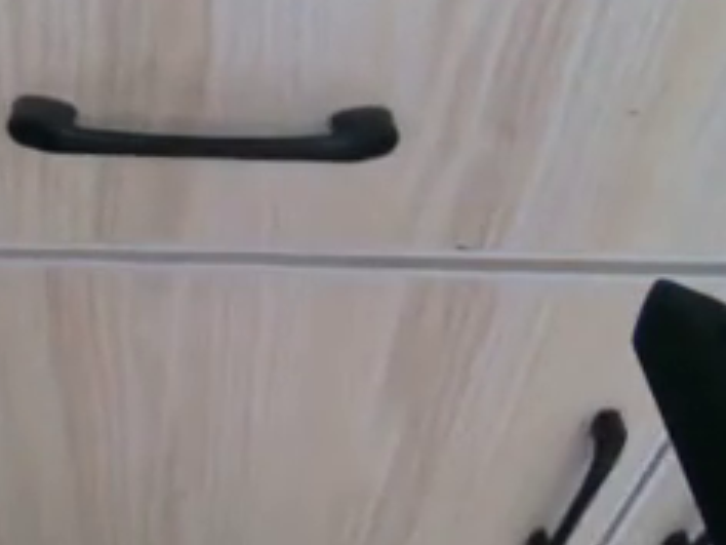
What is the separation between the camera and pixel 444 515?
23.85 inches

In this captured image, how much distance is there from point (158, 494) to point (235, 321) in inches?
6.30

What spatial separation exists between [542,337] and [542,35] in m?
0.166

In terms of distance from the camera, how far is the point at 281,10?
334 mm

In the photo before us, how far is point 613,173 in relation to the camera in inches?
16.14

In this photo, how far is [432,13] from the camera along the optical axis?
1.133 feet

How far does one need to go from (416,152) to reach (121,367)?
17.5cm

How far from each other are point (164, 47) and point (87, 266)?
11.3cm

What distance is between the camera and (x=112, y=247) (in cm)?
40.2

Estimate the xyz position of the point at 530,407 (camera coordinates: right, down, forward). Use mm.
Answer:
(81, 69, 527)

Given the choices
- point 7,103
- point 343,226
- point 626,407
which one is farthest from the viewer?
point 626,407

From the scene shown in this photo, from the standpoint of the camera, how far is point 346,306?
450mm

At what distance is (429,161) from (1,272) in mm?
176

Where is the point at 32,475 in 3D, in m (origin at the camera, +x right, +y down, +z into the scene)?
(-0.180, 0.111, 0.528)

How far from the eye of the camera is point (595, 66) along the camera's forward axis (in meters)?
0.370

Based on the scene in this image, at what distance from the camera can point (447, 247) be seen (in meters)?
0.428

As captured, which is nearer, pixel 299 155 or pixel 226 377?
pixel 299 155

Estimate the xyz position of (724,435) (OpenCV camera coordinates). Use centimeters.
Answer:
(3.7, 1.8, 11.4)

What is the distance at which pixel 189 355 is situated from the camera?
1.514 ft

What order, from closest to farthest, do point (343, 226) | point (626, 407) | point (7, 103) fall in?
point (7, 103)
point (343, 226)
point (626, 407)

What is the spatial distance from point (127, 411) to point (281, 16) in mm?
234

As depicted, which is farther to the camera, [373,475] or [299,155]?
[373,475]
